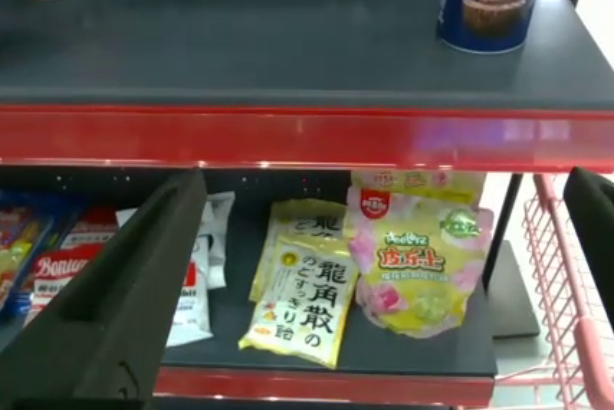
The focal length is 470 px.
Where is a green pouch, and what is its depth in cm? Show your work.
Position in the image: (423, 265)
Edges: (354, 258), (480, 274)
Size in pixels = sqrt((480 - 354)^2 + (274 - 258)^2) = 127 px
Real size ≈ 15.2 cm
Distance = focal length * real size / size in pixels = 470 * 15.2 / 127 = 56.3 cm
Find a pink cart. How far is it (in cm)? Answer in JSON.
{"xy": [596, 358], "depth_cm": 39.2}
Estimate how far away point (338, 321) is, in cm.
63.6
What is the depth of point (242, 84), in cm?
30.8
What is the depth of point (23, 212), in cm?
76.1
